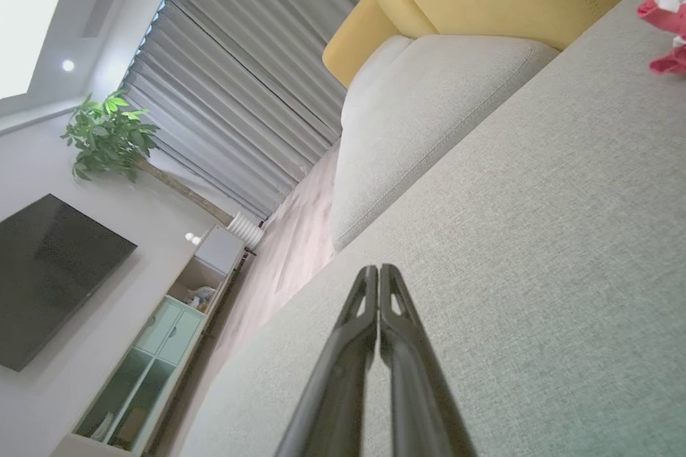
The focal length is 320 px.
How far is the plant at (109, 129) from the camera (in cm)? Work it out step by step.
Real span ≈ 76.9 cm
Endpoints: (108, 175), (111, 93)
Span in pixels = sqrt((111 - 108)^2 + (175 - 93)^2) = 82 px
Depth = focal length * real span / span in pixels = 320 * 76.9 / 82 = 300.1 cm
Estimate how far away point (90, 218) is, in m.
2.451
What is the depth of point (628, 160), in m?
0.199
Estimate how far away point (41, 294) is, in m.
1.919
